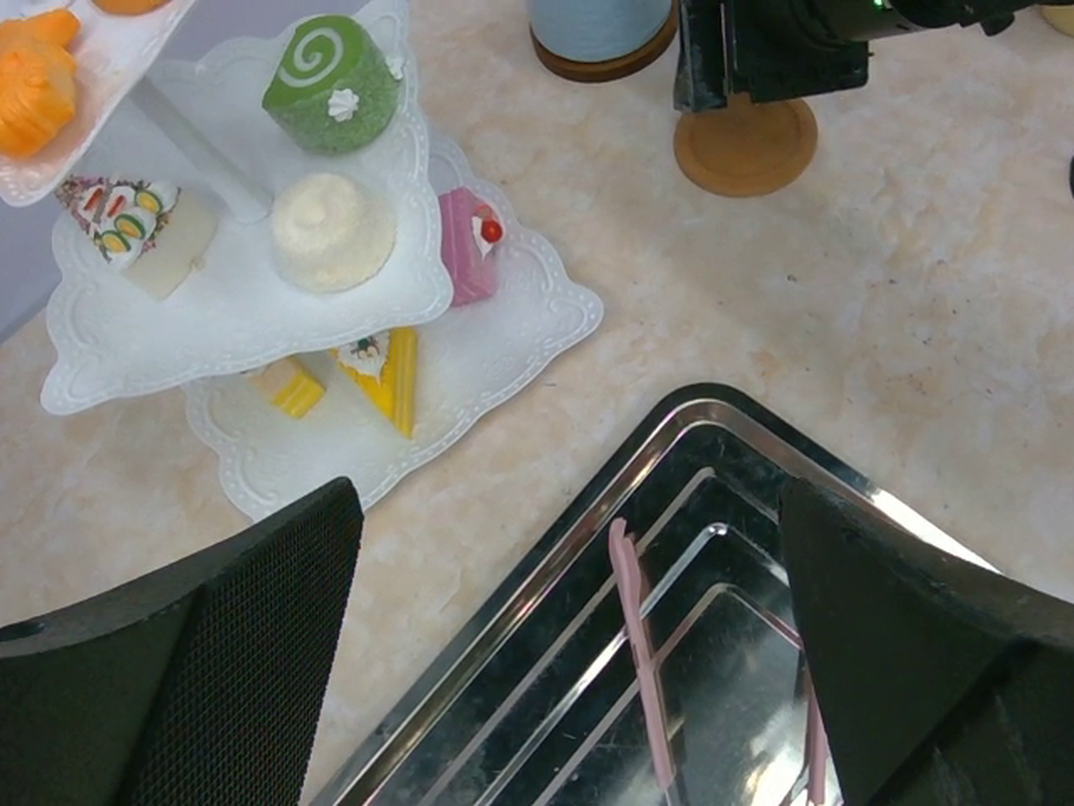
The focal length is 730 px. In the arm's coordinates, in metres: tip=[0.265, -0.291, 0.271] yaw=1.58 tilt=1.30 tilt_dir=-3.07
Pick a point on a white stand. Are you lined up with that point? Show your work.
White stand: at (244, 193)
Going straight down, the gripper lands at: (671, 635)
Offset right in the image ≈ -0.177 m
Offset up in the image ≈ 0.186 m
Image right, in the arm's axes = (cos(yaw), sin(yaw)) = (cos(1.58), sin(1.58)) = (-0.009, 1.000)
Image up, in the arm's axes = (-sin(yaw), cos(yaw)) = (-1.000, -0.009)
Move = offset right · image right + offset up · image up = -0.177 · (-0.009, 1.000) + 0.186 · (-1.000, -0.009) = (-0.184, -0.179) m
Target = tip + move = (0.265, -0.291) + (-0.184, -0.179) = (0.081, -0.470) m
Distance to move = √((-0.184)² + (-0.179)²) = 0.257 m
Lined up (within 0.02 m)? 0.257 ≥ 0.02, so no
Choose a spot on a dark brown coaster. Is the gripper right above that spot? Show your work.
Dark brown coaster: at (747, 143)
Going straight down, the gripper lands at: (671, 635)
Offset right in the image ≈ 0.067 m
Offset up in the image ≈ 0.299 m
Image right, in the arm's axes = (cos(yaw), sin(yaw)) = (cos(1.58), sin(1.58)) = (-0.009, 1.000)
Image up, in the arm's axes = (-sin(yaw), cos(yaw)) = (-1.000, -0.009)
Move = offset right · image right + offset up · image up = 0.067 · (-0.009, 1.000) + 0.299 · (-1.000, -0.009) = (-0.300, 0.064) m
Target = tip + move = (0.265, -0.291) + (-0.300, 0.064) = (-0.035, -0.227) m
Distance to move = √((-0.300)² + 0.064²) = 0.307 m
Lined up (within 0.02 m)? 0.307 ≥ 0.02, so no
